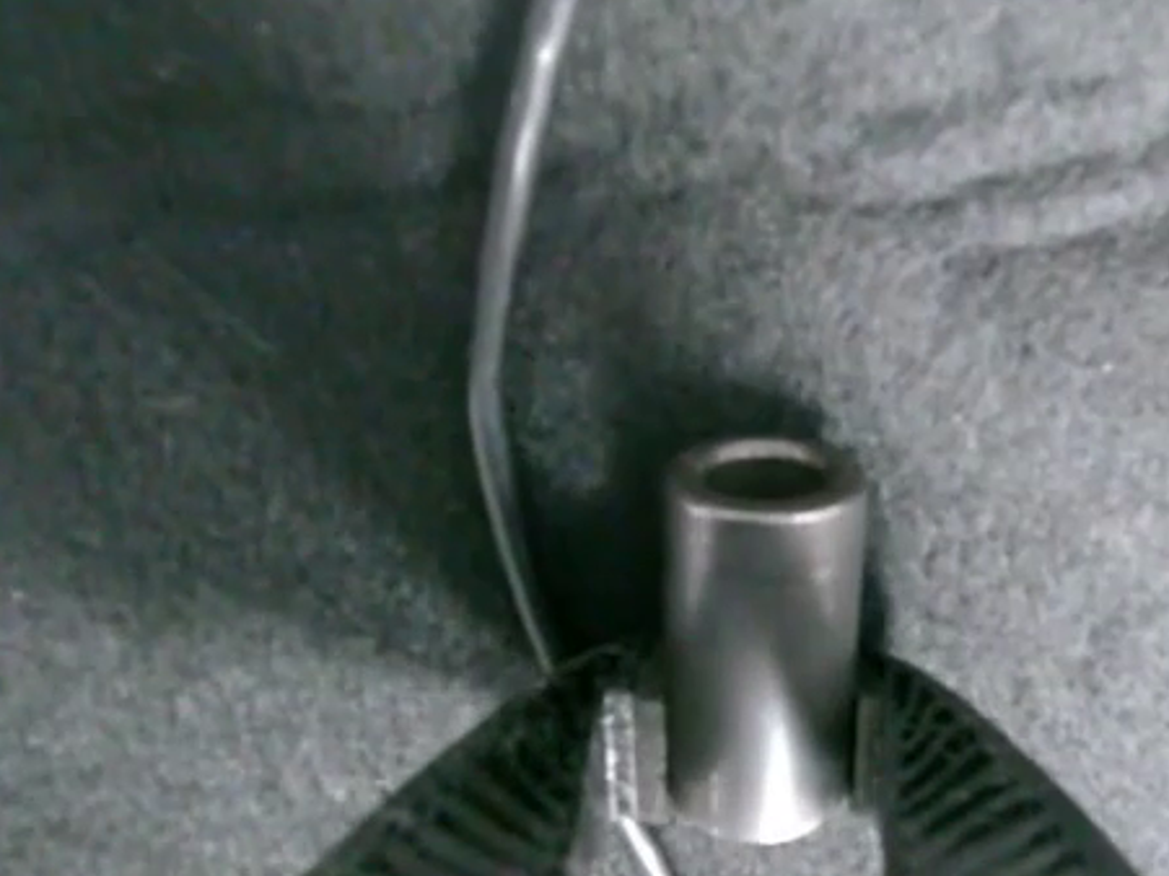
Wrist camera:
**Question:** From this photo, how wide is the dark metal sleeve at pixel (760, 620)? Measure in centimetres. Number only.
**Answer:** 2.1

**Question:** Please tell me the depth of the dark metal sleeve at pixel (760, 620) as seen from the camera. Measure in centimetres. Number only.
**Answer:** 11.9

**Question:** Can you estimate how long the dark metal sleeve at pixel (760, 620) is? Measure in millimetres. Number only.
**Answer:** 44

